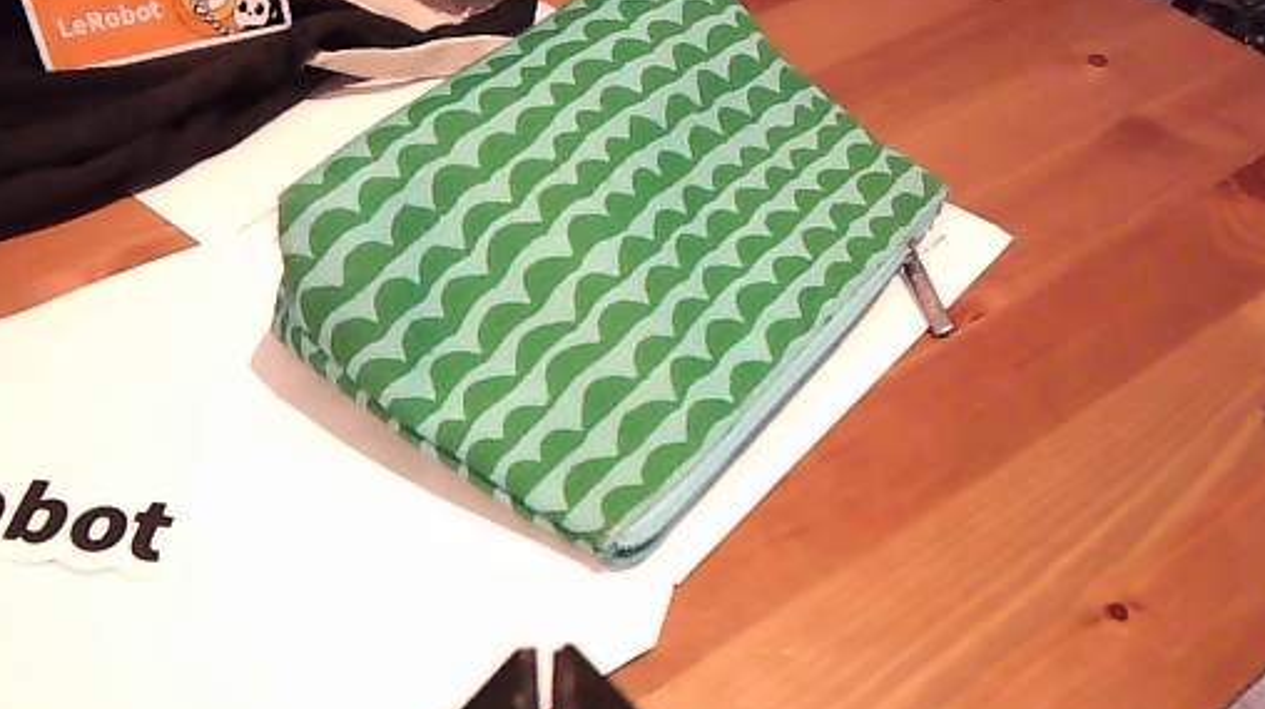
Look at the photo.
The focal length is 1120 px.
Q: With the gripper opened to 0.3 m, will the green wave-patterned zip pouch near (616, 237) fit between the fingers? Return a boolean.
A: true
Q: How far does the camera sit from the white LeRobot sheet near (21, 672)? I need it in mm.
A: 285 mm or so.
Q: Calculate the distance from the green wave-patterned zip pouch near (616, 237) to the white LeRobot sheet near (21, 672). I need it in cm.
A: About 20.4 cm, straight-line.
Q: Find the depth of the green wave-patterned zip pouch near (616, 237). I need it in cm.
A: It's 34.0 cm away.
